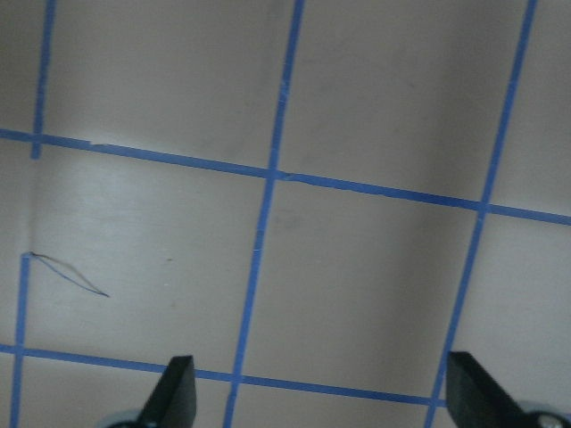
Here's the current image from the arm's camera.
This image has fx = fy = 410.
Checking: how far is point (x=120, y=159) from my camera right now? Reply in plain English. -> By my estimate, point (x=120, y=159) is 43.6 centimetres from the camera.
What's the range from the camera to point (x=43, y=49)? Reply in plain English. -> Point (x=43, y=49) is at a depth of 41.5 centimetres.
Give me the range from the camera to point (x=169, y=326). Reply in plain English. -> The distance from the camera to point (x=169, y=326) is 46.8 centimetres.
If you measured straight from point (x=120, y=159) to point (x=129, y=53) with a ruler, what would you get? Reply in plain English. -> The distance separating point (x=120, y=159) and point (x=129, y=53) is roughly 10.8 centimetres.
